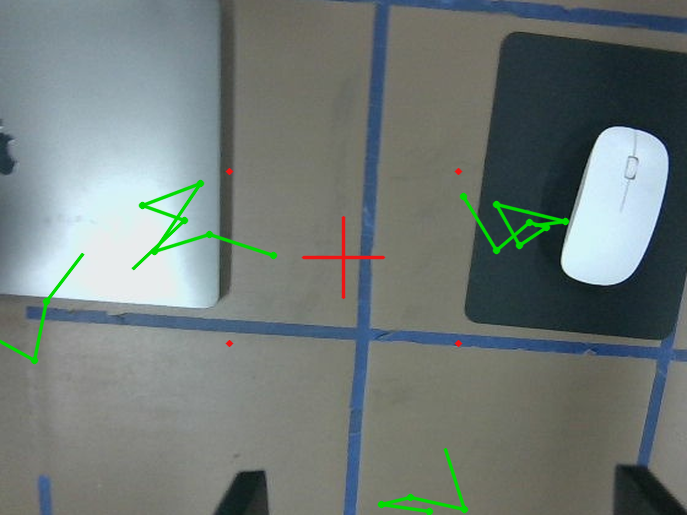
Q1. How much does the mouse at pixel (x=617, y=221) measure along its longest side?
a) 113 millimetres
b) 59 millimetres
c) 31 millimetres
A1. a)

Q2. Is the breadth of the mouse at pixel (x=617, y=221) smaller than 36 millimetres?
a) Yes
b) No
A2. b)

